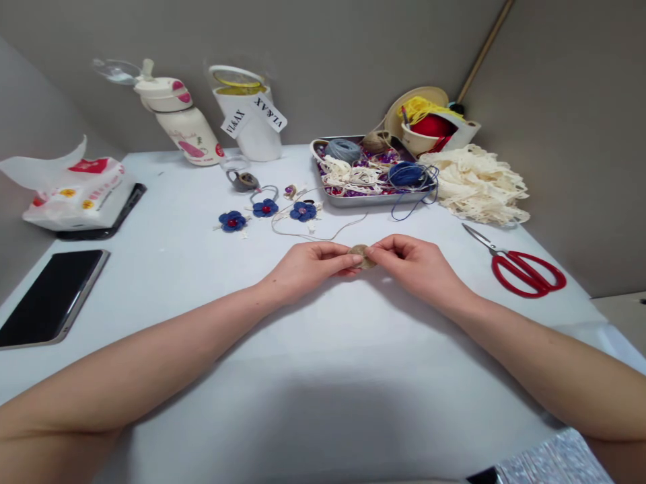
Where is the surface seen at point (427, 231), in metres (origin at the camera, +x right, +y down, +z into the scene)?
(0.179, -0.022, 0.354)

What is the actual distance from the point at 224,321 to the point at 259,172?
0.406 meters

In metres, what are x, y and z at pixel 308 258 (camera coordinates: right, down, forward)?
(-0.017, 0.025, 0.240)

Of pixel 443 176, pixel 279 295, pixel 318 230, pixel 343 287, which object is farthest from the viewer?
pixel 443 176

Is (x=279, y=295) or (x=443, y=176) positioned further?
(x=443, y=176)

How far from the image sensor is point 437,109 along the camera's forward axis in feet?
1.424

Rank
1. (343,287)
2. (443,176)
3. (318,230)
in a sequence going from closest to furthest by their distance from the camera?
(343,287)
(318,230)
(443,176)

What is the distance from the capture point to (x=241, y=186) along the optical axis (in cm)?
41.3

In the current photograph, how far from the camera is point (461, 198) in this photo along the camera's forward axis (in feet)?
1.191

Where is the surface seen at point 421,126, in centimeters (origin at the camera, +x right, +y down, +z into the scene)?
(21.1, -33.0, 44.6)

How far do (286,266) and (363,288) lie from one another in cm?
12.2

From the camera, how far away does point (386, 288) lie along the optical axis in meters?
0.286

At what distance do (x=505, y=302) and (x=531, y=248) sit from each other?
136 millimetres

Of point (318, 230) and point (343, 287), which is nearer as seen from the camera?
point (343, 287)

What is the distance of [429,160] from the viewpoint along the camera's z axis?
421 mm

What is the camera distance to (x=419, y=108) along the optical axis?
438mm

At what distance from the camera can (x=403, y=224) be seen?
0.365m

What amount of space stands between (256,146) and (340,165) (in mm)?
217

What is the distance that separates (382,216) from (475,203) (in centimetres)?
16.0

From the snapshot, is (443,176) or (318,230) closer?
(318,230)

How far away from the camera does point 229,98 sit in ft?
1.209

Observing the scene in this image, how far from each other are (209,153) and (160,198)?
0.160 meters

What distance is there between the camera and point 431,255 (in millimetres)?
223
